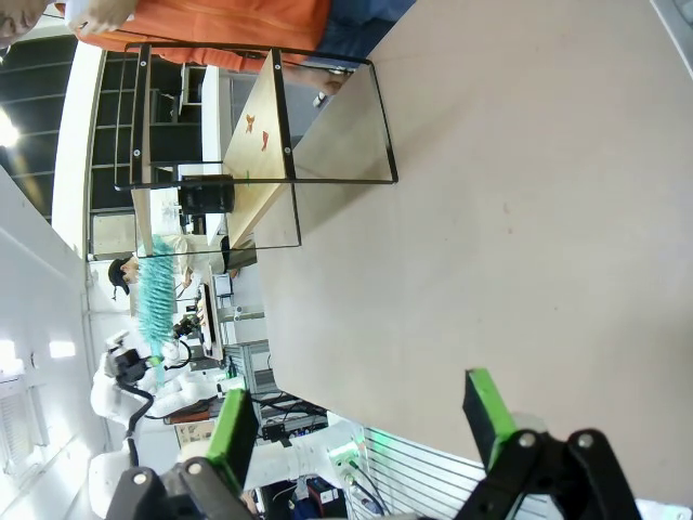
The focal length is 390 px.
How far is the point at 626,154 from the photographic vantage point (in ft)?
0.790

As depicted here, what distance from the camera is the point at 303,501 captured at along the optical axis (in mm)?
2163

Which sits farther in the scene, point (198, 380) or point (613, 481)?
point (198, 380)

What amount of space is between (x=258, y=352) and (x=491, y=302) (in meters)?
2.654

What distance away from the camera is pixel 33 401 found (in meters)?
2.424

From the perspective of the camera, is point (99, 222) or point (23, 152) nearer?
point (23, 152)

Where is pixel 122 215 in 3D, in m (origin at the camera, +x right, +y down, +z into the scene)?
(-3.597, -0.841, 5.483)

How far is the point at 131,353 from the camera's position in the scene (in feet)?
3.181

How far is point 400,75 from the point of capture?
0.490 metres

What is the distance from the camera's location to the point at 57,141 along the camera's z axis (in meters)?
4.164

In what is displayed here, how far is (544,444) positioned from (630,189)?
249mm

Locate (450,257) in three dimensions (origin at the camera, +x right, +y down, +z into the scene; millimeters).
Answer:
(122, -12, 445)

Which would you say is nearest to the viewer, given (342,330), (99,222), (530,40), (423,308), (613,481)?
(613,481)

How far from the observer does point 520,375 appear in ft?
1.183

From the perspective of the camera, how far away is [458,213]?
1.402ft

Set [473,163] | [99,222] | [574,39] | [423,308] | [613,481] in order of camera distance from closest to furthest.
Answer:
1. [613,481]
2. [574,39]
3. [473,163]
4. [423,308]
5. [99,222]

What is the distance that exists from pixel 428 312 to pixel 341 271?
0.247m

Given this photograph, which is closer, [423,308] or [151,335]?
[423,308]

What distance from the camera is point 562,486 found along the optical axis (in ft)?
0.263

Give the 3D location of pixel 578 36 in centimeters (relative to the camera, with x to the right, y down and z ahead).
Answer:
(20.2, -20.2, 25.3)

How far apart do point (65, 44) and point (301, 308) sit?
627.9 centimetres

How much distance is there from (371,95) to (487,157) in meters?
0.257

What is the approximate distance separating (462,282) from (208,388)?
7.415ft
